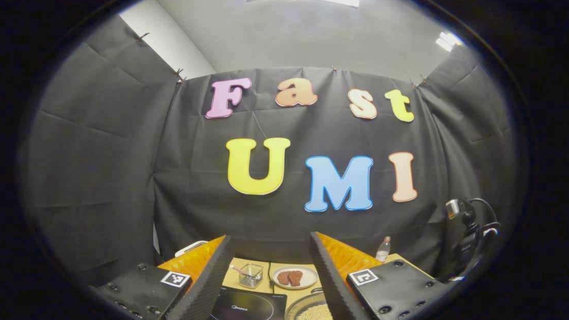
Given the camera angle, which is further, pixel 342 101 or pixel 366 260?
pixel 342 101

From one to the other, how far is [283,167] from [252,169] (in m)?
0.164

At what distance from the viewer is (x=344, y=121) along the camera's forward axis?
0.879 m

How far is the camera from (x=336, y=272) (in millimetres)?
78

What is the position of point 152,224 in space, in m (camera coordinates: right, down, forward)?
(-0.822, 0.467, 0.706)

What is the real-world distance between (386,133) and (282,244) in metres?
0.930

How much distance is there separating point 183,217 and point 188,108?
845mm

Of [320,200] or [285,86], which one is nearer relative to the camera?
[320,200]

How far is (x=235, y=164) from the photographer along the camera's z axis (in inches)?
33.32

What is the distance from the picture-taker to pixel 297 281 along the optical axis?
538mm

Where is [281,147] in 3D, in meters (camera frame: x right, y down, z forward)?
(-0.015, -0.073, 0.857)

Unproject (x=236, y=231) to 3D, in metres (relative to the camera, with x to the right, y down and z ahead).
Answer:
(-0.246, 0.434, 0.766)

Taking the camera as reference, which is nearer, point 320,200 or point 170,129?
point 320,200

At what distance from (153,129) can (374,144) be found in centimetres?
138.8

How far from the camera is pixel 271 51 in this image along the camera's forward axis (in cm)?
192.7

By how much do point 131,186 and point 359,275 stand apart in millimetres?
1056

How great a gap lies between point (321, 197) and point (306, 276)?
470 millimetres

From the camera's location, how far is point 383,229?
715 mm

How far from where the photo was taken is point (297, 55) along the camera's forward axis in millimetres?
1976

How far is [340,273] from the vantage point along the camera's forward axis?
0.255 feet

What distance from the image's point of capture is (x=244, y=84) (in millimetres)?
984
